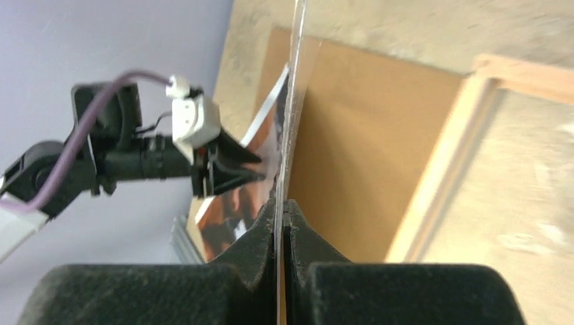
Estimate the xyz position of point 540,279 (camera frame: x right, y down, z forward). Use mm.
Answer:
(180, 83, 234)

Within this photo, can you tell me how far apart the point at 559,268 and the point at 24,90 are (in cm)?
68.2

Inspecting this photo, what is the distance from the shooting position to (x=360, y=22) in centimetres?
36.1

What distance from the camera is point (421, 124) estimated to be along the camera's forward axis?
1.005 ft

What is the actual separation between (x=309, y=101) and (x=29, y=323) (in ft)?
1.34

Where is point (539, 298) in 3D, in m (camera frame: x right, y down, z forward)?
(0.179, 0.096, 0.234)

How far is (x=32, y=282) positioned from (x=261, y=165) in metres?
0.55

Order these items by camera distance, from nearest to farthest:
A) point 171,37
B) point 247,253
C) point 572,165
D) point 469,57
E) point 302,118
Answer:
point 247,253 < point 572,165 < point 469,57 < point 302,118 < point 171,37

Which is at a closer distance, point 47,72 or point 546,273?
point 546,273

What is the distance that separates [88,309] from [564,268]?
0.29 meters

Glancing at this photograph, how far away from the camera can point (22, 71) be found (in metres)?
0.50

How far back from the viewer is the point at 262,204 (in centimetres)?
49.9

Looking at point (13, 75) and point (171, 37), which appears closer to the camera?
point (13, 75)

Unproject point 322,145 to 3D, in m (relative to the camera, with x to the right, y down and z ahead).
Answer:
(0.042, -0.021, 0.405)

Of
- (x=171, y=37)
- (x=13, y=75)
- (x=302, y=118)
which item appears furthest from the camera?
(x=171, y=37)

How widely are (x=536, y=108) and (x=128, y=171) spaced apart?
398 mm

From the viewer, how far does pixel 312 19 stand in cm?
41.9

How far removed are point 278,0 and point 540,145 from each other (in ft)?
1.23

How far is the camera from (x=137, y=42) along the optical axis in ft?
1.88

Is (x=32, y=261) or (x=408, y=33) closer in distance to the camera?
(x=408, y=33)

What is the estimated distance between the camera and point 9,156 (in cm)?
54.1

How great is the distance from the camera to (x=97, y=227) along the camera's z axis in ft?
2.25

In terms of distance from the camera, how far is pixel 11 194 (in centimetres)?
33.8
